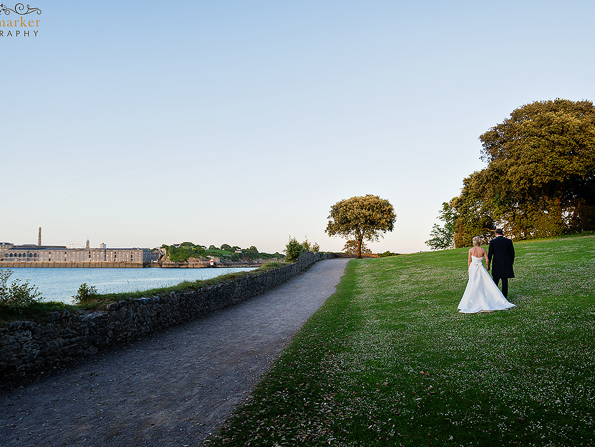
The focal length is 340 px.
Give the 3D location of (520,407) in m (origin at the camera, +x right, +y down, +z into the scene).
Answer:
(3.39, 2.81, 5.19)

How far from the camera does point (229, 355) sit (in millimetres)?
9815

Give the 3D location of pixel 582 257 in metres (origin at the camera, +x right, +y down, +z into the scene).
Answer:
(14.88, 1.82, 18.00)

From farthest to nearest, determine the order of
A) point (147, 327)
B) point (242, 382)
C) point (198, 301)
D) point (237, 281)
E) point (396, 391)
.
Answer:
point (237, 281) → point (198, 301) → point (147, 327) → point (242, 382) → point (396, 391)

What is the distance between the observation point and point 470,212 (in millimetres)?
46068

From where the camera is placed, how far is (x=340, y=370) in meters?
7.86

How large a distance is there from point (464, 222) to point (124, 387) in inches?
1927

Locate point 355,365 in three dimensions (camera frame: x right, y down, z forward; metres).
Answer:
(1.38, 3.40, 8.09)

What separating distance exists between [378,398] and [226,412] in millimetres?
2762

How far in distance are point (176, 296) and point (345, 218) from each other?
54.2 m

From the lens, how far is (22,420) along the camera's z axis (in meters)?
6.00

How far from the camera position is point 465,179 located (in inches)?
1885

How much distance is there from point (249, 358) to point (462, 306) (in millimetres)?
7504

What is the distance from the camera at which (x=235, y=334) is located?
12316mm

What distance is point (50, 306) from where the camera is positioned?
902 centimetres

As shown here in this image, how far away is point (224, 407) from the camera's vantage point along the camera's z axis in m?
6.33

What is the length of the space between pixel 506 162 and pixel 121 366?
4095 cm

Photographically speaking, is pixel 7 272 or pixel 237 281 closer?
pixel 7 272

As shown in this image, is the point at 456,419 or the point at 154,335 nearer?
the point at 456,419

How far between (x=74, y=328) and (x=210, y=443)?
6.22 m

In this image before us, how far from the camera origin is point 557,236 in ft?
116

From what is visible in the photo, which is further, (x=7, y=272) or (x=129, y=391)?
(x=7, y=272)

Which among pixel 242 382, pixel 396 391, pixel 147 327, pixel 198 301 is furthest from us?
pixel 198 301
